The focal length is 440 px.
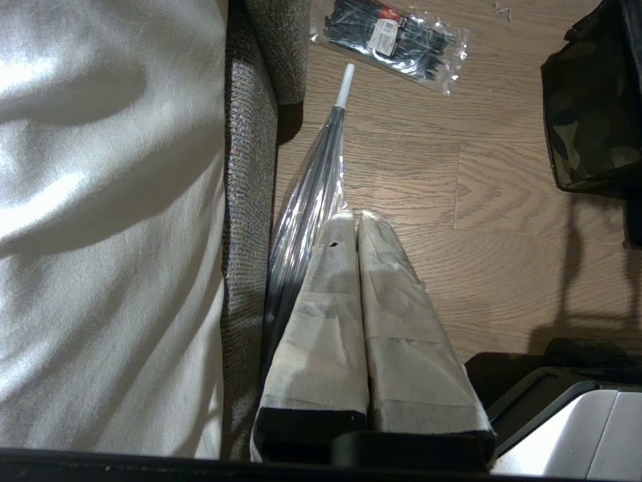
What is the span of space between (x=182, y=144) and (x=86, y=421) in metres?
0.12

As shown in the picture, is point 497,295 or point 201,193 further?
point 497,295

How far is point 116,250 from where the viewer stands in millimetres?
155

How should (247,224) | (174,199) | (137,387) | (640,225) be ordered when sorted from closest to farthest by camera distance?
(137,387) < (174,199) < (247,224) < (640,225)

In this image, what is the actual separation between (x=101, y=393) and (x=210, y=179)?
5.72 inches

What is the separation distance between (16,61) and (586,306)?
2.391 feet

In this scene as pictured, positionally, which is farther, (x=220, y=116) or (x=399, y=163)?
(x=399, y=163)

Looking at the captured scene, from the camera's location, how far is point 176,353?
22.3 centimetres

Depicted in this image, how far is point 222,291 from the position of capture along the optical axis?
299 millimetres

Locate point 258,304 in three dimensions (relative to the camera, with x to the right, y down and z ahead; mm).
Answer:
(-67, 67, 455)

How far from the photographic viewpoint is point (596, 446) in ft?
1.21

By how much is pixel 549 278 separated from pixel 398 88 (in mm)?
365

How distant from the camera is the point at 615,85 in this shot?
0.50 meters

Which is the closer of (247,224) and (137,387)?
(137,387)

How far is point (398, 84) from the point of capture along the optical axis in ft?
2.15

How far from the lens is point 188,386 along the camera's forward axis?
236 millimetres

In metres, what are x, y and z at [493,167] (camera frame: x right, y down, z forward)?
(0.258, -0.111, 0.652)

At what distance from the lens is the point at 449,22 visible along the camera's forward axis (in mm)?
654

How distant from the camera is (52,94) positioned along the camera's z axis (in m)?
0.12

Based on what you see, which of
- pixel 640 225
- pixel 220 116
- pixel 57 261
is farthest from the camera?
pixel 640 225

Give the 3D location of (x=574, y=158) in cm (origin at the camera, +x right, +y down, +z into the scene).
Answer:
(34.2, -11.2, 58.8)

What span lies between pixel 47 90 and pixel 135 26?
0.202ft
